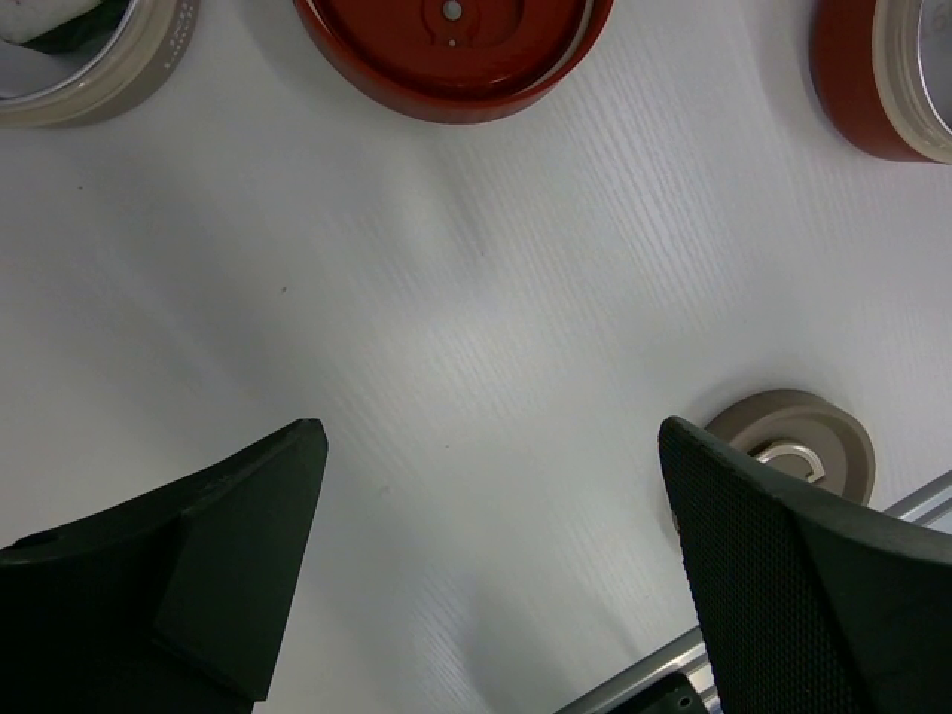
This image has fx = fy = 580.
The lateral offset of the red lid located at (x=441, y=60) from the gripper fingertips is 1.7 centimetres to the left.
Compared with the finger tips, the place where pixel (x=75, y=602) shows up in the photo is lower.
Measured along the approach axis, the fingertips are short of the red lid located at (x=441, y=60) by 12.7 centimetres.
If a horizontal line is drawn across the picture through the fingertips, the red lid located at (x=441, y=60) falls above it.
